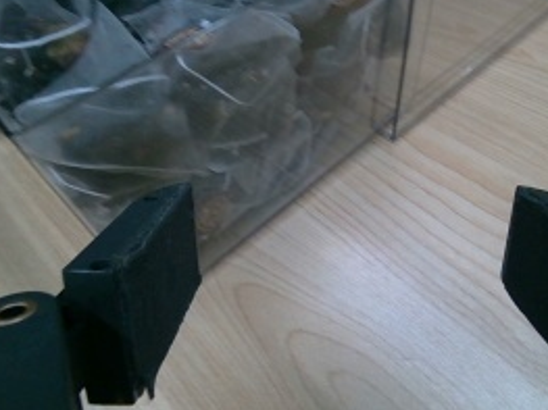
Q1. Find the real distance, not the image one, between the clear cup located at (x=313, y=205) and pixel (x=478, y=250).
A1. I can't tell, because I don't see any clear cup.

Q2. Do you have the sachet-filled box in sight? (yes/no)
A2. Yes

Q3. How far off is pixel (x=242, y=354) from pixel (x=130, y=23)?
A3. The distance is about 0.122 m.

